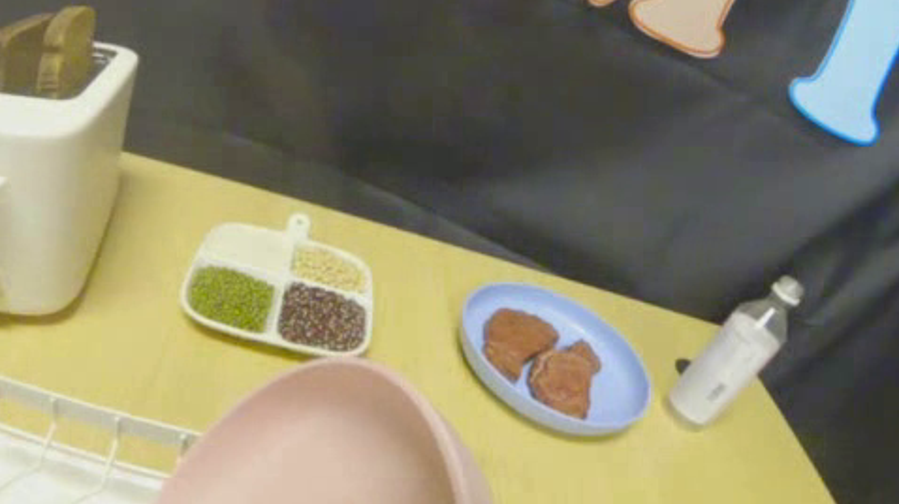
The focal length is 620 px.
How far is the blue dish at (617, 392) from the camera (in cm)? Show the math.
Real size ≈ 19.9 cm
Edge pixels: (460, 315), (646, 407)
Apparent size = √((646 − 460)² + (407 − 315)²) = 208 px
Depth = focal length × real size / apparent size = 620 × 19.9 / 208 = 59.3 cm
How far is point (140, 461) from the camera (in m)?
0.325
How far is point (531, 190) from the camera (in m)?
0.790
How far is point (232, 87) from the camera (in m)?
0.677
